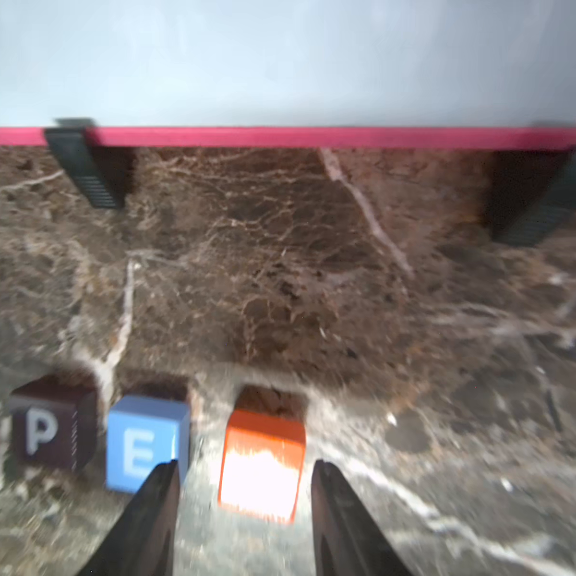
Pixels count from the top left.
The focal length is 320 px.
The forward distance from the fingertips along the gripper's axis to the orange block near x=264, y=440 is 2.0 centimeters.
